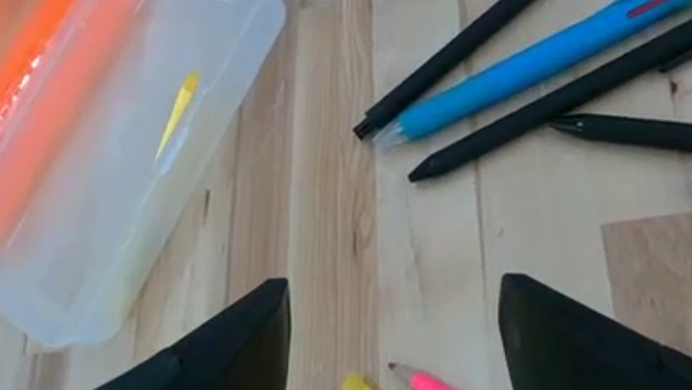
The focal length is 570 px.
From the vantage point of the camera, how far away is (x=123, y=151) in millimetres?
329

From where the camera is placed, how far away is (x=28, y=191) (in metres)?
0.35

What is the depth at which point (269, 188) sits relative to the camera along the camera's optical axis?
278mm

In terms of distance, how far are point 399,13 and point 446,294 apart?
0.471ft

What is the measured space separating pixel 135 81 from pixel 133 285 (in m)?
0.14

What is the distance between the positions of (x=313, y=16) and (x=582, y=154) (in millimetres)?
163

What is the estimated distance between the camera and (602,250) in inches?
7.88

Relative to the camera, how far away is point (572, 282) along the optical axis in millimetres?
201

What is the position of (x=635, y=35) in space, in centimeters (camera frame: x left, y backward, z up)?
(-11.4, -22.2, 6.2)

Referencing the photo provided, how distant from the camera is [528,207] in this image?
218 millimetres

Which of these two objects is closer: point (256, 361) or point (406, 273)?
point (256, 361)

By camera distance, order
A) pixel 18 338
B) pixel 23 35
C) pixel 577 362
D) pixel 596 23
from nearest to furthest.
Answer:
pixel 577 362 → pixel 596 23 → pixel 18 338 → pixel 23 35

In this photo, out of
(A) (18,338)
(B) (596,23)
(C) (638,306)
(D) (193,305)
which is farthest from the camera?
(A) (18,338)

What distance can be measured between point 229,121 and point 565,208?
0.18 metres

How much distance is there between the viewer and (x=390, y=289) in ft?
0.76

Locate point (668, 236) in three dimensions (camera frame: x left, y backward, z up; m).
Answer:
(-0.111, -0.192, -0.014)

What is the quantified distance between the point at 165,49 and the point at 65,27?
63mm

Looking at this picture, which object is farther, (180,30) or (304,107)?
(180,30)

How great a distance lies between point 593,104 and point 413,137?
7.3 cm

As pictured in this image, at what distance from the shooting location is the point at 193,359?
2.79 inches

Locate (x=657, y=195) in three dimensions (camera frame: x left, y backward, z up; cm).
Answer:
(-11.0, -19.9, 0.0)

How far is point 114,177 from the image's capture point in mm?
325

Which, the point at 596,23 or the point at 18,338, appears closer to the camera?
the point at 596,23
